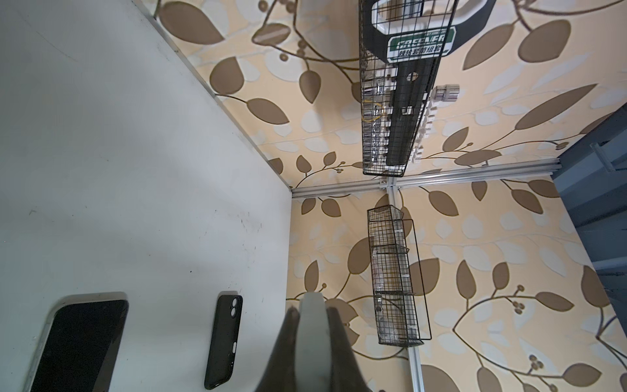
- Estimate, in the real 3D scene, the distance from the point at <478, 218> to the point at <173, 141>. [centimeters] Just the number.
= 91.5
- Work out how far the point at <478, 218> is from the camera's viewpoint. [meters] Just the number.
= 0.757
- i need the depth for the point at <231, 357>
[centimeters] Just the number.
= 45.9
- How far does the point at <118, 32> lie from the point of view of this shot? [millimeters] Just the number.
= 307
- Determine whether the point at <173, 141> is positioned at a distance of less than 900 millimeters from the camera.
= yes
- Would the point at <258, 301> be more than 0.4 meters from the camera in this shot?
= yes
